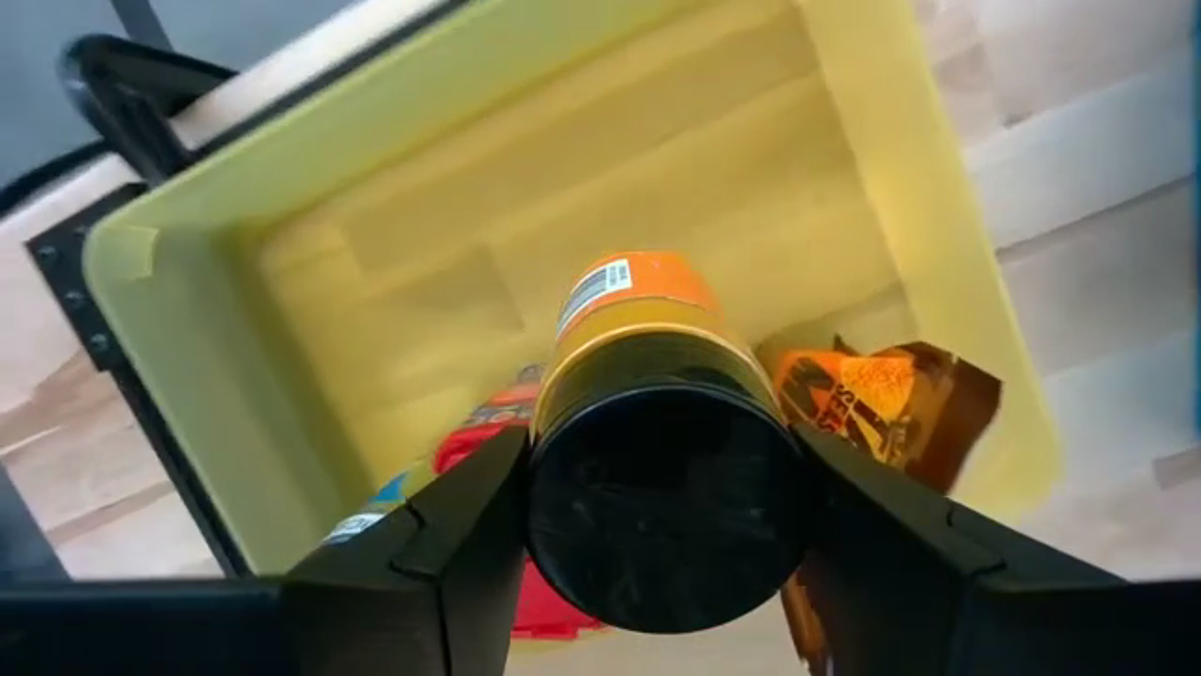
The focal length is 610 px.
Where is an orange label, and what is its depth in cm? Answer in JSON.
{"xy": [631, 275], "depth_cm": 13.1}
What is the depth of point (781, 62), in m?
0.209
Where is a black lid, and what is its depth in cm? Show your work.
Position in the image: (668, 491)
Edge pixels: (530, 507), (807, 507)
Span in pixels = 807 - 530 = 277 px
Actual span ≈ 4.0 cm
Distance from the camera = focal length × actual span / span in pixels = 610 × 4.0 / 277 = 8.8 cm
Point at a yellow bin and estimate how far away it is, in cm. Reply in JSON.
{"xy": [331, 280], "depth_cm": 25.5}
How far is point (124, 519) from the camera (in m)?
0.304
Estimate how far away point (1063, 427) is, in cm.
22.1
